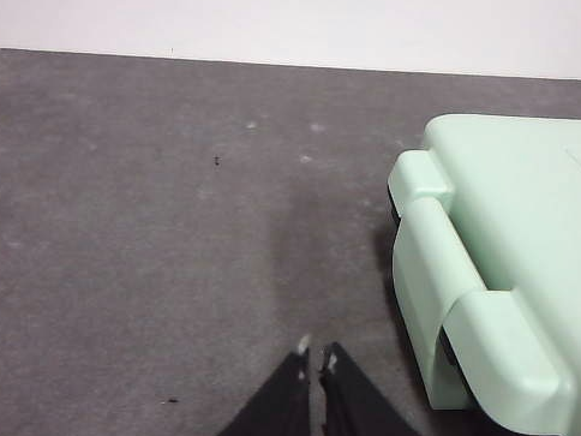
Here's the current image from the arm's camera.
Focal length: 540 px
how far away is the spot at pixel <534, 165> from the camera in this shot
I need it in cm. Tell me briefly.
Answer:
Looks like 28.6 cm.
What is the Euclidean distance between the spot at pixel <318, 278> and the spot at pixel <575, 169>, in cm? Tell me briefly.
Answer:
They're about 15.5 cm apart.
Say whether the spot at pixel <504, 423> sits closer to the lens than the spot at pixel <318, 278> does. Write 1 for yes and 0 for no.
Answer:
1
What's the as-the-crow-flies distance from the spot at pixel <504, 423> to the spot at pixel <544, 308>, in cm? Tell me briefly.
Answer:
Best guess: 4.4 cm.
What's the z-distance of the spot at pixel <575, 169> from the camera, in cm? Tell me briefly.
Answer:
28.3 cm, roughly.
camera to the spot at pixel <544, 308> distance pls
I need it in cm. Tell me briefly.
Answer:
19.5 cm, roughly.
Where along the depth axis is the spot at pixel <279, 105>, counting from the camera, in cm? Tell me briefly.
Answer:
Around 58.1 cm.
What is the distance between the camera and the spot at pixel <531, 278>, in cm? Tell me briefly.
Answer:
Roughly 20.8 cm from the viewpoint.
